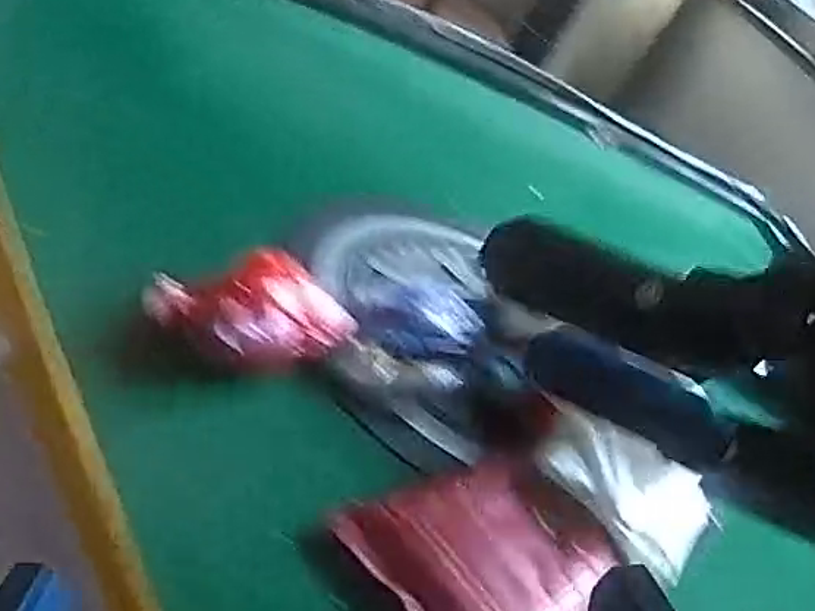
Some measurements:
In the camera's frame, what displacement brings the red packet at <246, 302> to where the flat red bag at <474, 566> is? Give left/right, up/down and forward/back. right: 7.7 cm, down: 8.7 cm and back: 4.6 cm
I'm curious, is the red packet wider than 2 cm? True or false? true
